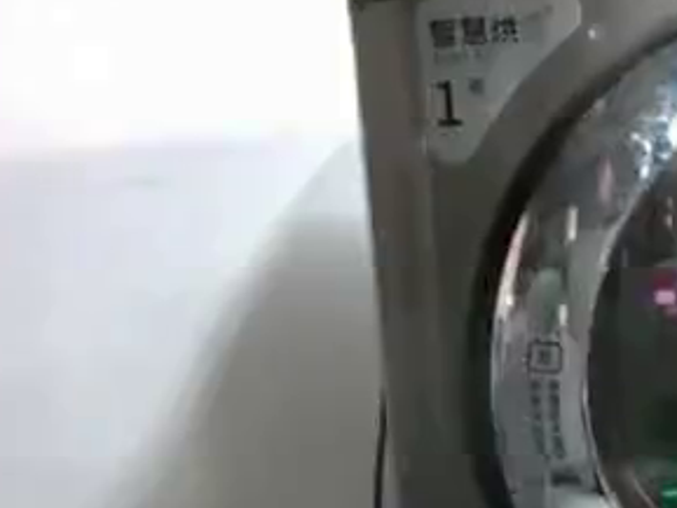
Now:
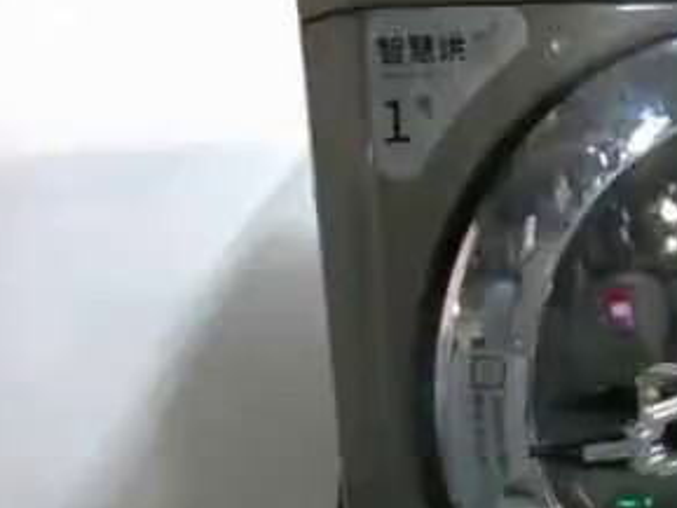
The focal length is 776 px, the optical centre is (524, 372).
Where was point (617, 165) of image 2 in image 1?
[670, 148]
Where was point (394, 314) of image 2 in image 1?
[446, 301]
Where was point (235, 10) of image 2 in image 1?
[269, 4]
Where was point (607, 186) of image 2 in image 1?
[661, 170]
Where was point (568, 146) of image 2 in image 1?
[620, 129]
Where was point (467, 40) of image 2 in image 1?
[520, 22]
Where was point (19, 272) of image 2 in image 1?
[59, 268]
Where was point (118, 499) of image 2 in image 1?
[156, 493]
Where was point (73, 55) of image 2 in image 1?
[111, 51]
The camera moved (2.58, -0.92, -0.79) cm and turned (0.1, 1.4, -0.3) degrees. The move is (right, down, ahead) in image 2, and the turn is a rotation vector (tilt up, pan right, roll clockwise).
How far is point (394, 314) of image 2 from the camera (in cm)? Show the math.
Same point in image 1: (446, 301)
Lens distortion: small
Without the rotation = (446, 301) rotated by (-0.1, -1.4, 0.3) degrees = (427, 302)
Shift in x = 427 − 394 = 33 px
Pixels from centre = 427 − 524 = -97 px
Depth = (focal length × move right − pixels from centre × move ahead) / shift = (776 × 2.58 − (-97) × (-0.79)) / 33 = (2002.08 − 76.63) / 33 = 1925.45 / 33 = 58.3 cm
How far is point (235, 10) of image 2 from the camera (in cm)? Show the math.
Same point in image 1: (269, 4)
Lens distortion: small
Without the rotation = (269, 4) rotated by (-0.1, -1.4, 0.3) degrees = (250, 1)
Shift in x = 250 − 235 = 15 px
Pixels from centre = 250 − 524 = -274 px
Depth = (focal length × move right − pixels from centre × move ahead) / shift = (776 × 2.58 − (-274) × (-0.79)) / 15 = (2002.08 − 216.46) / 15 = 1785.62 / 15 = 119.0 cm
